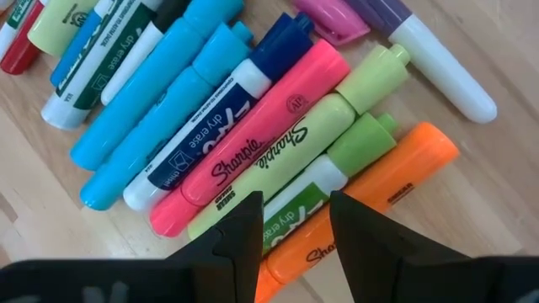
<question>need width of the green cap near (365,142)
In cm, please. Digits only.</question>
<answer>1.6</answer>
